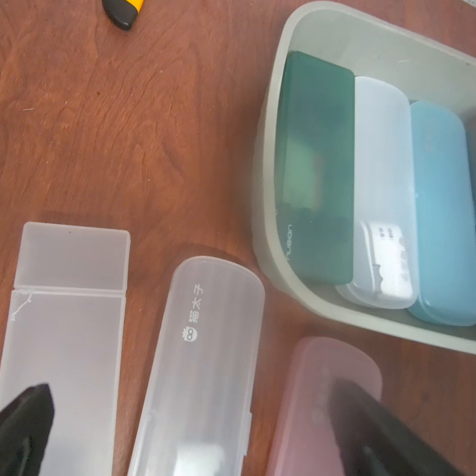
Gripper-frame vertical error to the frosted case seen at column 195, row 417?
121 mm down
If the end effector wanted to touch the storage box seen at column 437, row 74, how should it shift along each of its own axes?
247 mm right, then 75 mm up, then 272 mm forward
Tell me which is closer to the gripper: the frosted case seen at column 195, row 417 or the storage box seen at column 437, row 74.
the frosted case
